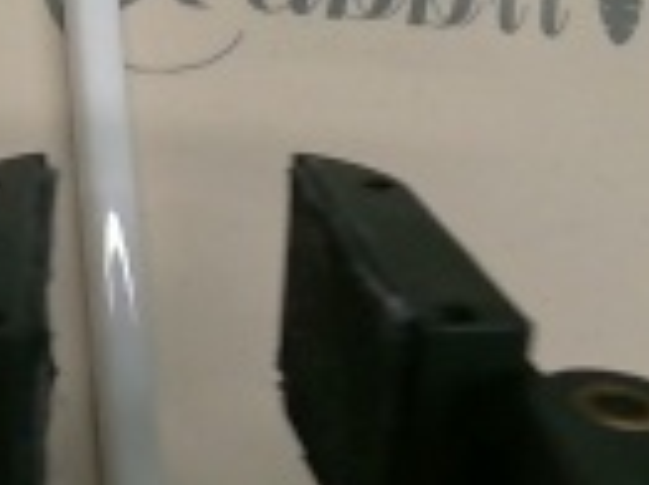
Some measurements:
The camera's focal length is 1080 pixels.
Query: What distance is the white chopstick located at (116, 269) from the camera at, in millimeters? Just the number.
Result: 128
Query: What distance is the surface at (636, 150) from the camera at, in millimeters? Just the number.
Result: 175
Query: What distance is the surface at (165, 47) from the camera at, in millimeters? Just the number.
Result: 146
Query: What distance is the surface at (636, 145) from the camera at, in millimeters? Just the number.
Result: 176
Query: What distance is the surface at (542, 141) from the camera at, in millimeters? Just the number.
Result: 168
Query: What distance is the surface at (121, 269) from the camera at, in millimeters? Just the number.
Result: 128
